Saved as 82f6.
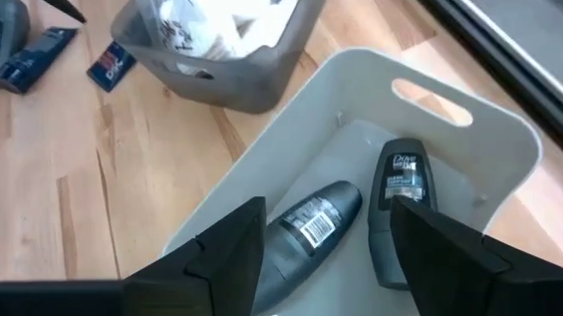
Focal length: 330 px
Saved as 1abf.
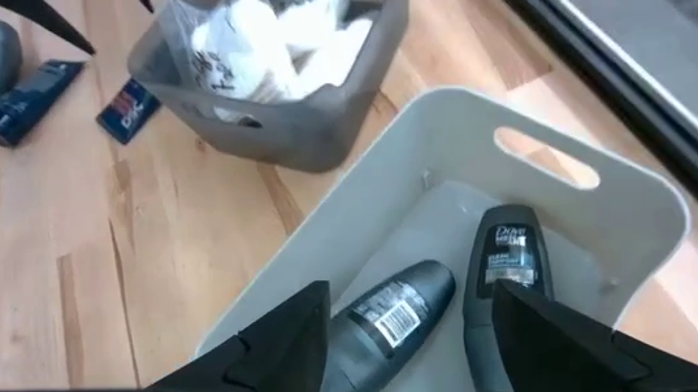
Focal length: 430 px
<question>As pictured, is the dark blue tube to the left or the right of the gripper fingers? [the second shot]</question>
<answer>left</answer>
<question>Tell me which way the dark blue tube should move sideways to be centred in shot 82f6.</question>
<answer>right</answer>
